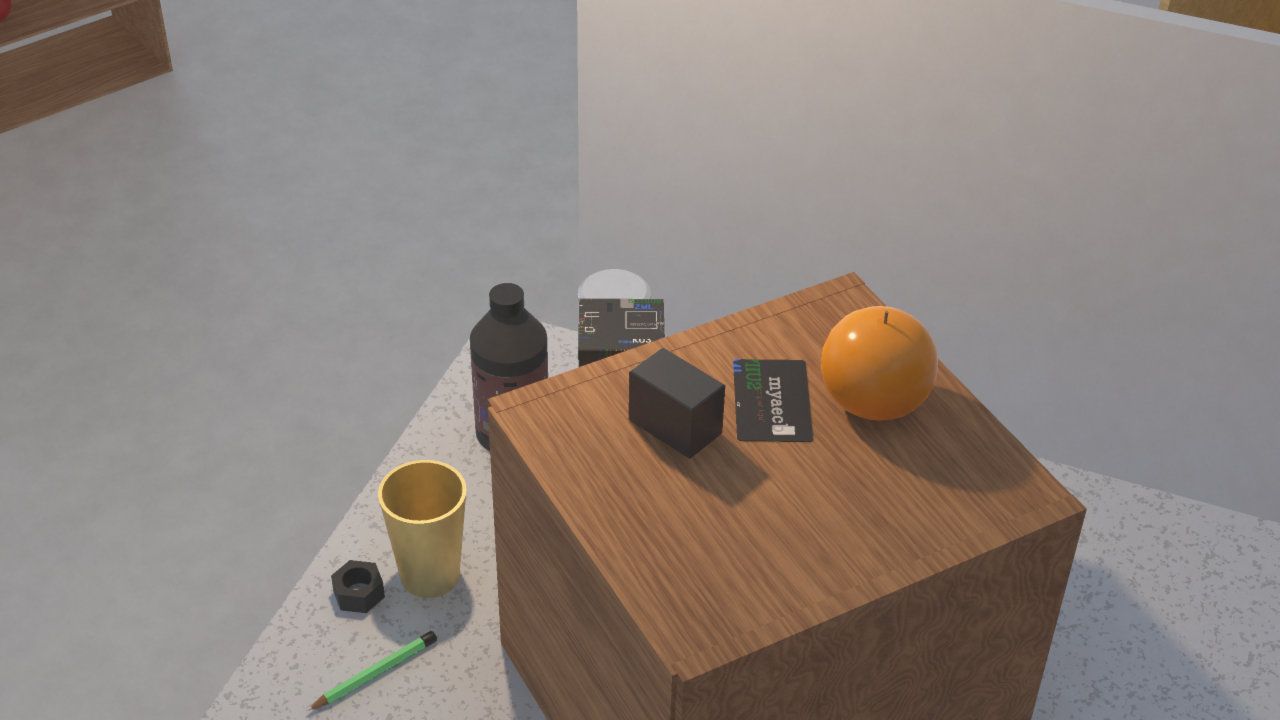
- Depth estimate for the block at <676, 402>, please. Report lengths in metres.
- Looks like 1.24 metres.
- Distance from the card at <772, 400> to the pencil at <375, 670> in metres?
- Roughly 0.40 metres in a straight line.
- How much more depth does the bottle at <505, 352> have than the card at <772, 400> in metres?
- Roughly 0.25 metres.
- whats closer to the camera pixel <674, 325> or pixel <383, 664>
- I'd say pixel <383, 664>.
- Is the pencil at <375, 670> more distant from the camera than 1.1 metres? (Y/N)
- Y
